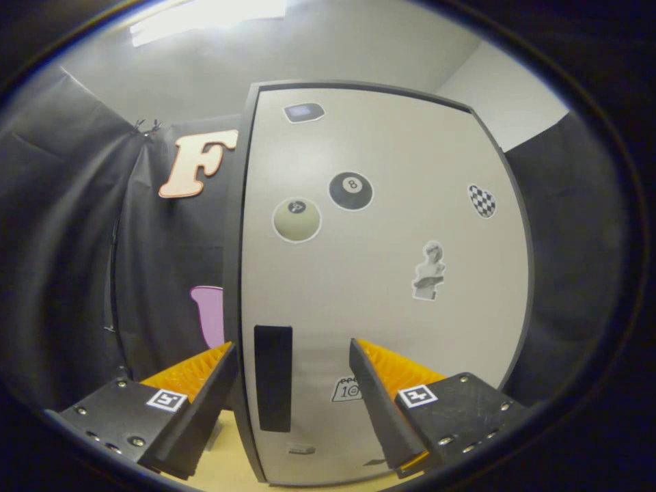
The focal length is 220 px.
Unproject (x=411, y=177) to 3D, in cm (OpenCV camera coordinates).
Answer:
(8.0, -7.4, 19.4)

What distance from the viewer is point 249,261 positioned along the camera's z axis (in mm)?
163

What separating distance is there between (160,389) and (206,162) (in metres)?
0.688

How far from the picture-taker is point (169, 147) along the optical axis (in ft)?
1.810

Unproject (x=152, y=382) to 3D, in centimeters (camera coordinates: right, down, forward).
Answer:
(-7.8, 7.2, 5.9)

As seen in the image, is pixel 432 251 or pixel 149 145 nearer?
pixel 432 251

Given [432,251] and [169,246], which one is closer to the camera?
[432,251]

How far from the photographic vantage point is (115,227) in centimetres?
44.5

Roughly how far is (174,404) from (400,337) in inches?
6.50

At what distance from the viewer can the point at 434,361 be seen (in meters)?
0.160

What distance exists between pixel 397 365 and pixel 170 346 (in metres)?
0.645

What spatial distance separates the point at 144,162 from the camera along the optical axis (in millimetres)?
515

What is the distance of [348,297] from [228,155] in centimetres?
63.1

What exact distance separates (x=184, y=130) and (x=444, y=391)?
937mm

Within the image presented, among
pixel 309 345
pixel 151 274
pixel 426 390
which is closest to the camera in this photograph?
pixel 426 390

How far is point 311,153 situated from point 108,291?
73.2 cm

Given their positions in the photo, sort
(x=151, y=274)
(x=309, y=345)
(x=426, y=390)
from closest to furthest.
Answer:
(x=426, y=390) → (x=309, y=345) → (x=151, y=274)

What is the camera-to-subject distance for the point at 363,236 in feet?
0.581

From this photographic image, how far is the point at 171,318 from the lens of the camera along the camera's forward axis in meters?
0.471

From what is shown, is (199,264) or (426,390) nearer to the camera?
(426,390)

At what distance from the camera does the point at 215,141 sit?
58.0 centimetres

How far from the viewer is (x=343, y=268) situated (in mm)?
170

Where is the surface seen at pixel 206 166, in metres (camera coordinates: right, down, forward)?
(-0.353, -0.280, 0.558)
